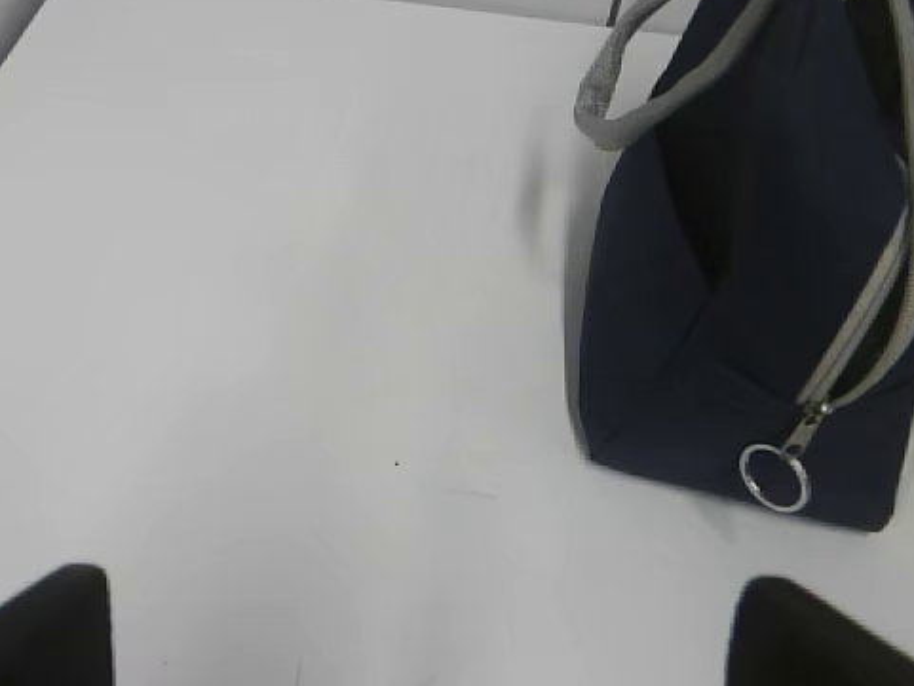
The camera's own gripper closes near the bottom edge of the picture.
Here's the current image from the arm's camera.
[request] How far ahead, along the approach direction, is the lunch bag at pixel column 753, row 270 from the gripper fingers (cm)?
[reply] Something like 22.4 centimetres.
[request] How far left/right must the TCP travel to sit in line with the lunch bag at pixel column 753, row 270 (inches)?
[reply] From here, 4.6 inches to the right.
